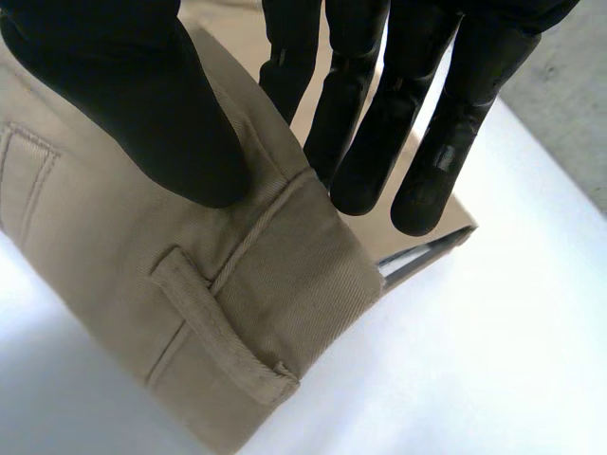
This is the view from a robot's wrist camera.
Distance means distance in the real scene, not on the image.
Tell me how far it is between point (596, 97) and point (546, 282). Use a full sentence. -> As the crow flies, point (596, 97) to point (546, 282) is 315 mm.
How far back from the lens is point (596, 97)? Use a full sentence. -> Point (596, 97) appears at a camera distance of 534 mm.
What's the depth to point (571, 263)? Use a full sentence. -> In this image, the depth of point (571, 263) is roughly 465 mm.
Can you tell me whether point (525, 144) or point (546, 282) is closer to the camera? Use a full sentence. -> Between point (525, 144) and point (546, 282), the one that comes first in depth is point (546, 282).
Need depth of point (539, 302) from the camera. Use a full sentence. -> Looking through the camera, point (539, 302) is about 388 mm away.
